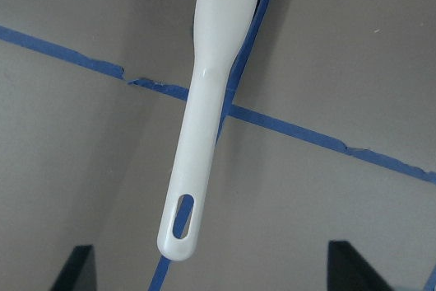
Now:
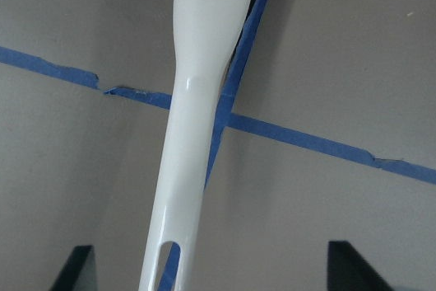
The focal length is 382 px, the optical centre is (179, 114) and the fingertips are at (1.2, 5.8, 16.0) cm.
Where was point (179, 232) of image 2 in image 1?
[194, 188]
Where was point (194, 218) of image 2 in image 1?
[206, 177]
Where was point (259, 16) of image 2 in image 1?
[258, 25]
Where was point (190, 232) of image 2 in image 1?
[202, 188]
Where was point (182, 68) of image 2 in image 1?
[200, 61]
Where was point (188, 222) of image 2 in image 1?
[201, 181]
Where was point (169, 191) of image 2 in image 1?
[186, 156]
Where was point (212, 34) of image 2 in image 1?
[225, 36]
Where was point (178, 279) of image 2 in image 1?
[191, 224]
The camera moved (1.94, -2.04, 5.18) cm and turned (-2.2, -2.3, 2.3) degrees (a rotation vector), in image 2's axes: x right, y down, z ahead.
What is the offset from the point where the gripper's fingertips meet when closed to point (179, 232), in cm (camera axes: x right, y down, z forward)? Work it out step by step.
Match in image 1: (194, 188)
Lens distortion: small
Without the rotation = (194, 188) rotated by (2.2, 2.3, -2.3) degrees = (212, 172)
Disparity in y = 172 - 232 = -60 px
Pixels from centre = 172 - 114 = 58 px
Depth = (focal length * move down - pixels from centre * move ahead) / disparity = (382 * (-2.04) - 58 * 5.18) / (-60) = (-779.28 - 300.44) / (-60) = -1079.72 / (-60) = 18.0 cm
Right of the camera = (x - centre x) * depth / focal length = (179 - 179) * 18.0 / 382 = 0.0 cm
Down from the camera = (y - centre y) * depth / focal length = (232 - 114) * 18.0 / 382 = 5.6 cm
From the fingertips = (right, down, depth) - fingertips = (0.0, 5.6, 18.0) - (1.2, 5.8, 16.0) = (-1.2, -0.2, 2.0) cm
Would closing now pinch that exact spot? no
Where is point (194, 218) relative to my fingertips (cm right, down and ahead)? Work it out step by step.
Match in image 1: (206, 177)
Lens distortion: small
Without the rotation = (206, 177) rotated by (2.2, 2.3, -2.3) degrees = (223, 161)
Disparity in y = 161 - 218 = -57 px
Pixels from centre = 161 - 114 = 47 px
Depth = (focal length * move down - pixels from centre * move ahead) / disparity = (382 * (-2.04) - 47 * 5.18) / (-57) = (-779.28 - 243.46) / (-57) = -1022.74 / (-57) = 17.9 cm
Right of the camera = (x - centre x) * depth / focal length = (194 - 179) * 17.9 / 382 = 0.7 cm
Down from the camera = (y - centre y) * depth / focal length = (218 - 114) * 17.9 / 382 = 4.9 cm
From the fingertips = (right, down, depth) - fingertips = (0.7, 4.9, 17.9) - (1.2, 5.8, 16.0) = (-0.5, -0.9, 1.9) cm
Would closing now pinch that exact spot? no
